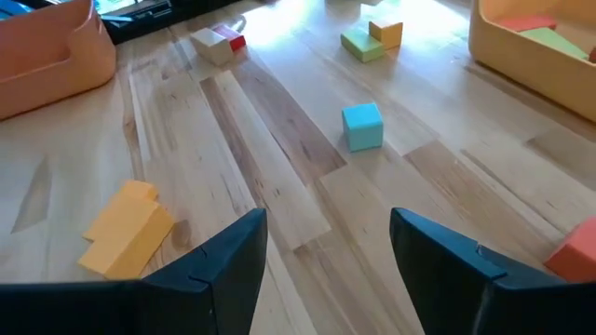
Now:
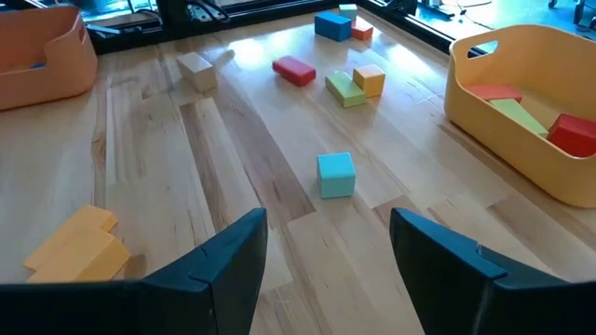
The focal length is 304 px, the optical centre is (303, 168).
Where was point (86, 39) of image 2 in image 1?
[102, 29]
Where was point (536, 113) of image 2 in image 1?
[575, 39]
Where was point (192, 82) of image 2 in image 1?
[208, 57]
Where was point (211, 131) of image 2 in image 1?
[234, 102]
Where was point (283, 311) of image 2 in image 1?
[325, 258]
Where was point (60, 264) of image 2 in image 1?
[114, 232]
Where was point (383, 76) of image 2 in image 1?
[401, 25]
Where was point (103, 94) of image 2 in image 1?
[126, 80]
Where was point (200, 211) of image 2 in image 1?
[234, 176]
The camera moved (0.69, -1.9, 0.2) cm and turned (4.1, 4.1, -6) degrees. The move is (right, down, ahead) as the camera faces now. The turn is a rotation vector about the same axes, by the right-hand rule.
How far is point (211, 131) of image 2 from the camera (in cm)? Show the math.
In image 1: (234, 102)
Lens distortion: small
Without the rotation = (234, 102) rotated by (-4.1, -4.1, 6) degrees = (218, 115)
Disparity in y = 115 − 131 = -16 px
Pixels from centre = 115 − 168 = -53 px
Depth = (focal length × move down − pixels from centre × move ahead) / disparity = (304 × (-1.9) − (-53) × 0.2) / (-16) = (-577.6 − (-10.6)) / (-16) = -567 / (-16) = 35.4 cm
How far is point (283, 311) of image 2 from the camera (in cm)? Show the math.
In image 1: (325, 258)
Lens distortion: small
Without the rotation = (325, 258) rotated by (-4.1, -4.1, 6) degrees = (293, 283)
Disparity in y = 283 − 311 = -28 px
Pixels from centre = 283 − 168 = 115 px
Depth = (focal length × move down − pixels from centre × move ahead) / disparity = (304 × (-1.9) − 115 × 0.2) / (-28) = (-577.6 − 23) / (-28) = -600.6 / (-28) = 21.4 cm
